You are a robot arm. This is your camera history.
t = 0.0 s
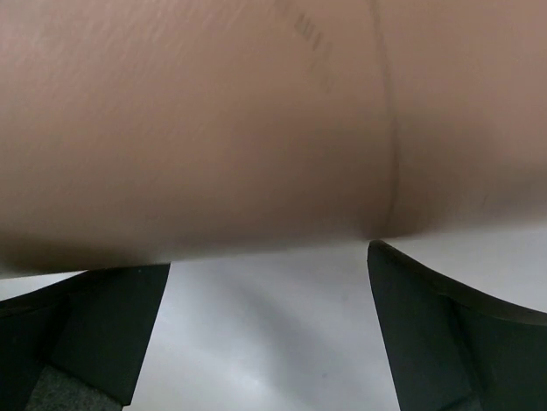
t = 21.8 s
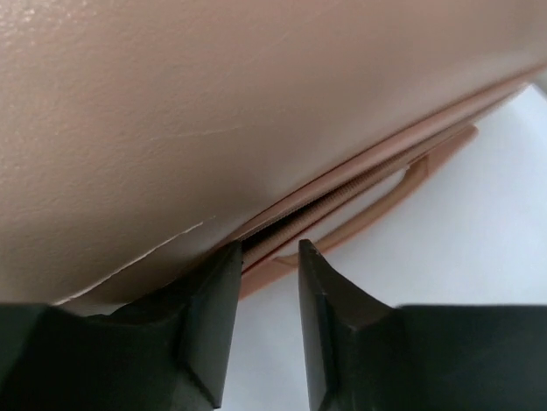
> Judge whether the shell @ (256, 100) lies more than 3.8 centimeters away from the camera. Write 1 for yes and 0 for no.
1
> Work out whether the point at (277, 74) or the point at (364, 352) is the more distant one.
The point at (277, 74).
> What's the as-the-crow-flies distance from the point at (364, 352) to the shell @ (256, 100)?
7 centimeters.
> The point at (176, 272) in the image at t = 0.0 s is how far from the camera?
27 centimeters.
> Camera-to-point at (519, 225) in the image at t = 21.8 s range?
32 centimeters.
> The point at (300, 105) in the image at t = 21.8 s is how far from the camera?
10 centimeters.
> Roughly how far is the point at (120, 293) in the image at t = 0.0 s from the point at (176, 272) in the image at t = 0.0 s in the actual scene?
17 centimeters.
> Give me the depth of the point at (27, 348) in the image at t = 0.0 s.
7 centimeters.
